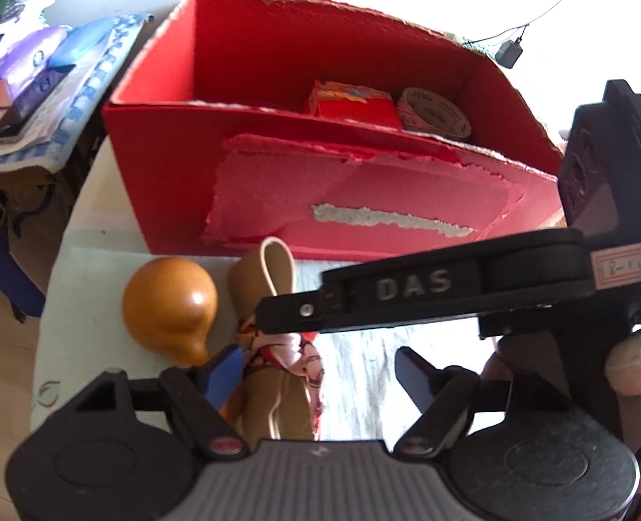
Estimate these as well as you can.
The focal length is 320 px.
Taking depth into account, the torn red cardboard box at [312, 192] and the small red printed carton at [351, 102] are 0.157 m apart.
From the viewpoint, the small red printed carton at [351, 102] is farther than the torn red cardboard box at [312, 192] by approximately 0.108 m.
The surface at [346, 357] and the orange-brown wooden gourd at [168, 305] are 0.120 m apart.
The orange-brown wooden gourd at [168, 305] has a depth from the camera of 0.149 m.
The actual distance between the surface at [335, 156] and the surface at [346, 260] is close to 0.117 m.
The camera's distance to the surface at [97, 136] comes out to 0.466 m.
